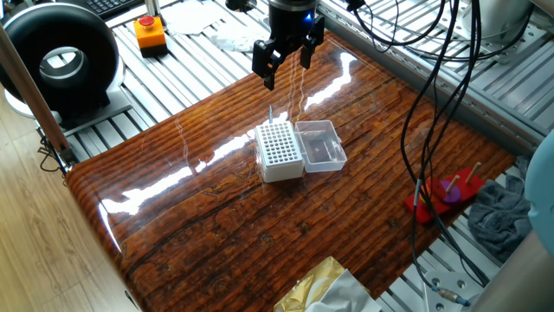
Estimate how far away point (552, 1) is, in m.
0.347
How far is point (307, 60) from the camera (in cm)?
74.5
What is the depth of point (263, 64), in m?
0.656
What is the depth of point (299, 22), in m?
0.616
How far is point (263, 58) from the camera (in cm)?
64.7
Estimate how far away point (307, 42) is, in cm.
69.2
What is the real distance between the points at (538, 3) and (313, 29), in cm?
39.6
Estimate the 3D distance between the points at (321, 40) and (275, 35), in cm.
11.7
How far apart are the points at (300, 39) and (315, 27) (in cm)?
4.6
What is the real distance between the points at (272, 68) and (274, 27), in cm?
7.2
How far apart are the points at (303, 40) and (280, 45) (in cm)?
4.7
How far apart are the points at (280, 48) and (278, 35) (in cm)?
2.4
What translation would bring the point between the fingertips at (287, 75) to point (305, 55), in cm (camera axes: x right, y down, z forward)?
3.2, -3.7, -0.1
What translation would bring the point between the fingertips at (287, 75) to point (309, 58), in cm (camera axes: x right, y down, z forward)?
4.0, -3.1, -0.6
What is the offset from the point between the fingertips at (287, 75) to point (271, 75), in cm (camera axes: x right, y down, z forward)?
-3.0, 1.0, -5.0
